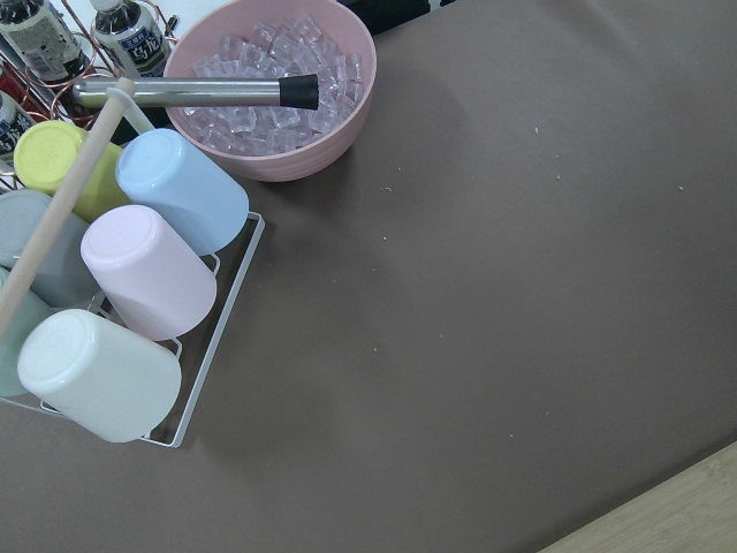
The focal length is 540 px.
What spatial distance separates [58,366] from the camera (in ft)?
1.07

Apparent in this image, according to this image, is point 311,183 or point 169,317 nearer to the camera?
point 169,317

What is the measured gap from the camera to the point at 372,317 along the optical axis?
19.30 inches

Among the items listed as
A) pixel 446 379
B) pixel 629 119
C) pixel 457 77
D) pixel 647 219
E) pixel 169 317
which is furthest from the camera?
pixel 457 77

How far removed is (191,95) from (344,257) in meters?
0.20

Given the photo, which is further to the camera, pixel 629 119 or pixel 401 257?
pixel 629 119

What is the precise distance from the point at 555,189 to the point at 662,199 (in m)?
0.10

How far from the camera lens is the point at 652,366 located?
450 mm

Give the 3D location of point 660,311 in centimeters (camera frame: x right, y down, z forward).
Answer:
(25.4, 2.8, 46.7)

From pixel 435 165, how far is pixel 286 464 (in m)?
0.32

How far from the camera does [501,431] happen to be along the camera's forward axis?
44.2 cm

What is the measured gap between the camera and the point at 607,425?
43.6cm

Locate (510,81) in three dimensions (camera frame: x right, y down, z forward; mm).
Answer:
(153, -214, 578)

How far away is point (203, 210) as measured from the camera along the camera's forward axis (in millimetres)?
409

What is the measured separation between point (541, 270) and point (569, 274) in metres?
0.03

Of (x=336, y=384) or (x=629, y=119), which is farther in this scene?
(x=629, y=119)

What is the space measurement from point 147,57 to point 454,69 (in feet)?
1.08

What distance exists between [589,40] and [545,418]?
1.368 feet

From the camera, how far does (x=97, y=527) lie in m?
0.44

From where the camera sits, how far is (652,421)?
43.4cm

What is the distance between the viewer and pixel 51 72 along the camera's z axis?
611mm

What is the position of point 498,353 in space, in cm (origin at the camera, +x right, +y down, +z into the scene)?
(11.2, 6.4, 46.7)

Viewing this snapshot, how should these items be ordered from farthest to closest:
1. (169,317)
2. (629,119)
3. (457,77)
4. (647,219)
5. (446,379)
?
(457,77) > (629,119) > (647,219) > (446,379) > (169,317)
